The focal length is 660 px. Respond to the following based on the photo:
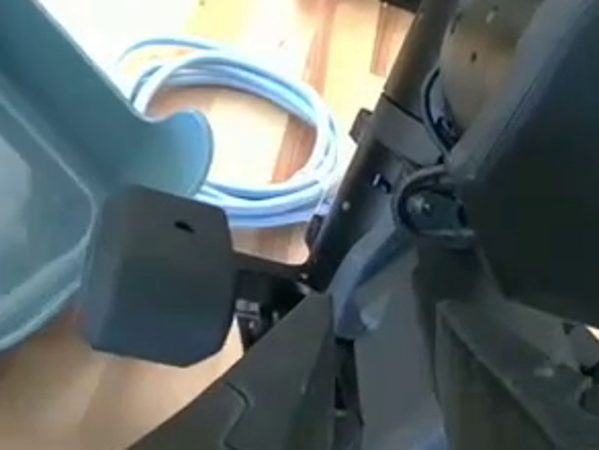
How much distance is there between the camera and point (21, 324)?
26.6cm

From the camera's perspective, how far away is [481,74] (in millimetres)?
126

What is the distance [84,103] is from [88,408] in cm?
13.4

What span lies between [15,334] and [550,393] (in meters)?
0.227

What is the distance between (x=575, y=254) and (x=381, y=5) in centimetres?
42.9

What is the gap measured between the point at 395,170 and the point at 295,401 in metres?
0.120

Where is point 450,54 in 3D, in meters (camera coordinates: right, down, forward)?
(0.034, -0.038, 0.146)

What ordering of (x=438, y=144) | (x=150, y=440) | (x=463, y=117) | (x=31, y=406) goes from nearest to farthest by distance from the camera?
(x=150, y=440)
(x=463, y=117)
(x=438, y=144)
(x=31, y=406)

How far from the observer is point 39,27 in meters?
0.300

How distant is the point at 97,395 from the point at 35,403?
22 millimetres

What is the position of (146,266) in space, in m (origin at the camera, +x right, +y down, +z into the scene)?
(-0.040, 0.011, 0.178)

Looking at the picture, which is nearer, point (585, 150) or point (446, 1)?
point (585, 150)

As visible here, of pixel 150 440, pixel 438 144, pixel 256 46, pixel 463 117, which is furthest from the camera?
pixel 256 46

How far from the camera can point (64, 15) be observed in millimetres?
395

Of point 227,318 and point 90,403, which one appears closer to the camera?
point 227,318

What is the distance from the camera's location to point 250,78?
15.16 inches

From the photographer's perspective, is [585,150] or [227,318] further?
[227,318]

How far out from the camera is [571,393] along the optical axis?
0.234ft

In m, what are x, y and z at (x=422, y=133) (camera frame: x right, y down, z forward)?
(0.033, -0.024, 0.175)

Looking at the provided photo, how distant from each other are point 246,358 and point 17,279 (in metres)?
0.230

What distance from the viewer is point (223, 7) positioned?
0.442 metres

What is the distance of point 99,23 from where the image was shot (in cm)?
39.9

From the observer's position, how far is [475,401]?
85 mm
